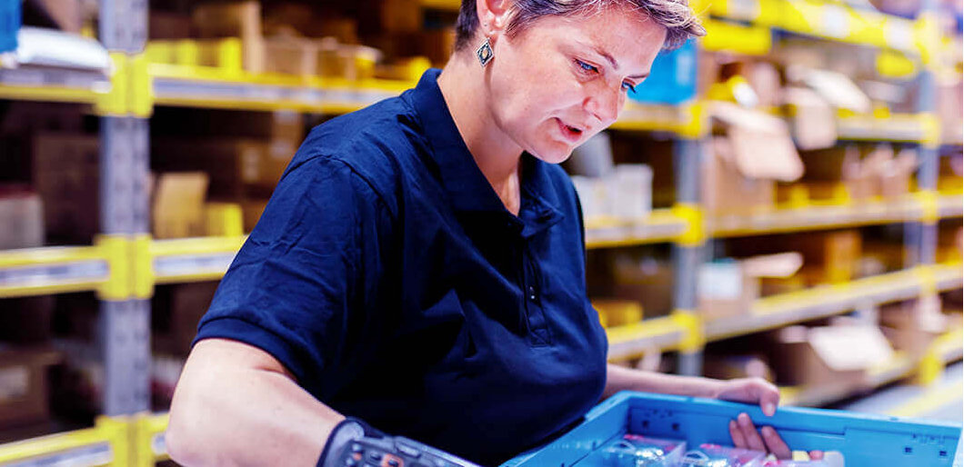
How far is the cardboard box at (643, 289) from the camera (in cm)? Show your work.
Opposite edges: (646, 255), (647, 317)
Real span ~ 26.2 cm
Span in the image = sqrt((647 - 646)**2 + (317 - 255)**2) = 62 px
Focal length ~ 880 px
Distance from the camera = focal length * real span / span in the image = 880 * 26.2 / 62 = 371.9 cm
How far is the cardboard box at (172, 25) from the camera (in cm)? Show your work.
Opposite edges: (148, 26), (191, 25)
Real span ~ 12.6 cm
Span in the image = sqrt((191 - 148)**2 + (26 - 25)**2) = 43 px
Distance from the camera = focal length * real span / span in the image = 880 * 12.6 / 43 = 257.9 cm
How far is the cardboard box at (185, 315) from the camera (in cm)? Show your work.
Opposite edges: (193, 282), (162, 353)
Real span ~ 22.3 cm
Span in the image = sqrt((193 - 162)**2 + (353 - 282)**2) = 77 px
Distance from the camera = focal length * real span / span in the image = 880 * 22.3 / 77 = 254.9 cm
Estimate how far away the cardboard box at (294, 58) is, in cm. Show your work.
Opposite edges: (265, 53), (318, 53)
Real span ~ 14.7 cm
Span in the image = 318 - 265 = 53 px
Distance from the camera = focal length * real span / span in the image = 880 * 14.7 / 53 = 244.1 cm
